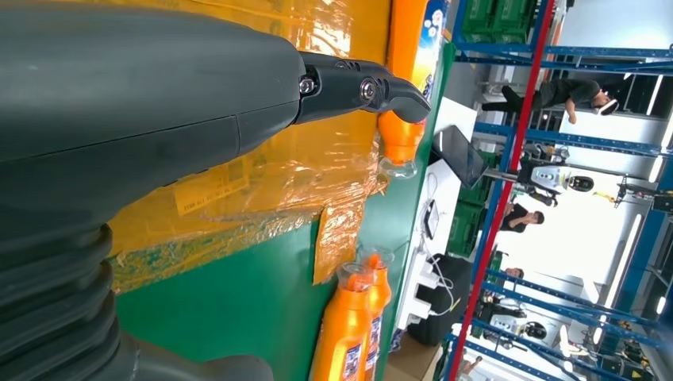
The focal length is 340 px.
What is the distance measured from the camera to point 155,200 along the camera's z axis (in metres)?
0.26
